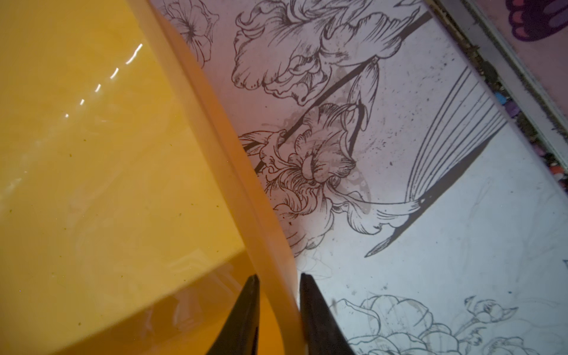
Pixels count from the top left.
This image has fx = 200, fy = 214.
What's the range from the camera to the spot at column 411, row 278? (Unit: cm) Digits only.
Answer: 12.8
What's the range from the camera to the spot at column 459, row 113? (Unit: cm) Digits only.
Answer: 11.9
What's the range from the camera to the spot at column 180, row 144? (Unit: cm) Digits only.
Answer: 15.5
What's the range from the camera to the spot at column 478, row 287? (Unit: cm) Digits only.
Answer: 12.0
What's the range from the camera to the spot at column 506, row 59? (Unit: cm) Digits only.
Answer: 15.1
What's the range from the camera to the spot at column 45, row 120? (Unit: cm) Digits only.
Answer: 17.2
